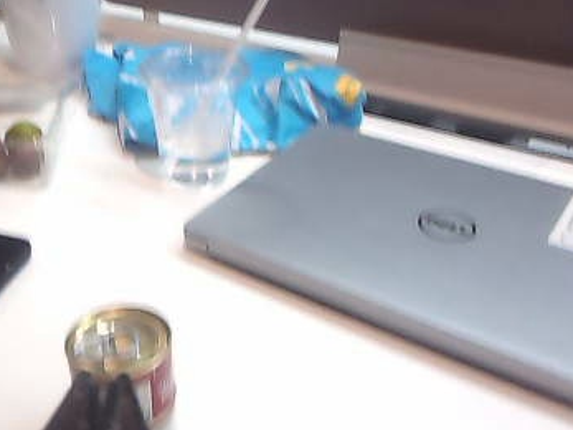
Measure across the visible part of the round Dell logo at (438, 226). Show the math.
True span ≈ 4.0 cm
Edges: (418, 226), (474, 226)
Span in the image = 474 − 418 = 56 px
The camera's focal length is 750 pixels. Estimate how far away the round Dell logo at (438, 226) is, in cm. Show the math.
Distance = focal length × true span ÷ span in the image = 750 × 4.0 ÷ 56 = 53.6 cm
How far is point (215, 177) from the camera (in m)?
0.656
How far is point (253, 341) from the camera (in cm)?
47.9
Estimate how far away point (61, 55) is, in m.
0.886
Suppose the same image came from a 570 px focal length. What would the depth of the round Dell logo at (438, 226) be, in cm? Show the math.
Distance = focal length × true span ÷ span in the image = 570 × 4.0 ÷ 56 = 40.7 cm
